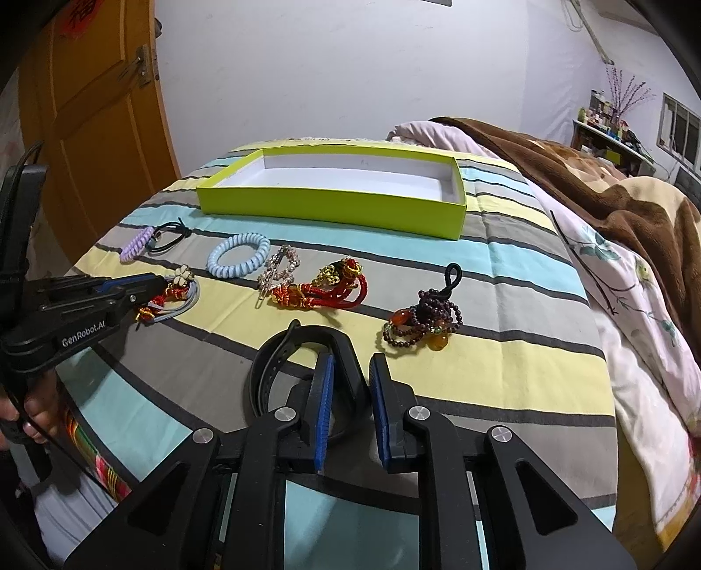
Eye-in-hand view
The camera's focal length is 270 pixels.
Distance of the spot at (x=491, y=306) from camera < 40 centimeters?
yep
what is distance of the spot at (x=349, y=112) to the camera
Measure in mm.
1142 millimeters
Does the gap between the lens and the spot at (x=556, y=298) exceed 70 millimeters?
yep
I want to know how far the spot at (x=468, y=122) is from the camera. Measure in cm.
60.0 centimeters
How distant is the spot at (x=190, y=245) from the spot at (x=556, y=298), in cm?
32.5 centimeters
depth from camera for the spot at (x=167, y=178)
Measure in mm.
857 millimeters
